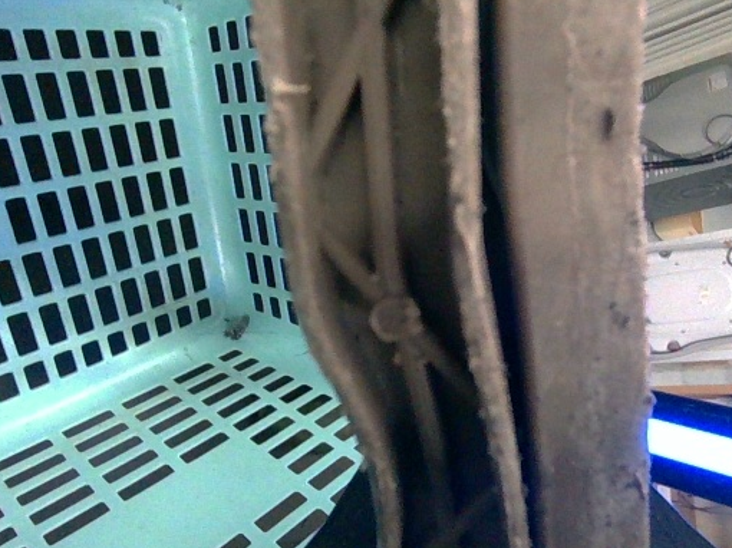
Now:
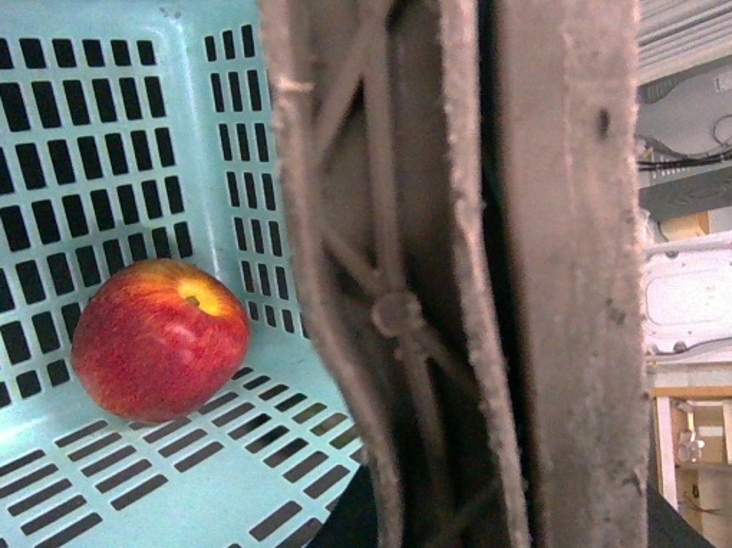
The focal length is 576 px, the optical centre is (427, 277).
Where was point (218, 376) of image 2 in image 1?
moved
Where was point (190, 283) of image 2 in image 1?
moved
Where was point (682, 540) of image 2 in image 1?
on the gripper
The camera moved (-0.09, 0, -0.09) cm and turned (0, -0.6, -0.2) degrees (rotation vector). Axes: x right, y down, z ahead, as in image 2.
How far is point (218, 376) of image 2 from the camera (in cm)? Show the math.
Match in image 1: it moved, so can't triangulate
Depth ≈ 26.4 cm
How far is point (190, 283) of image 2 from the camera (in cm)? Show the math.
Match in image 1: it moved, so can't triangulate
Depth ≈ 25.9 cm
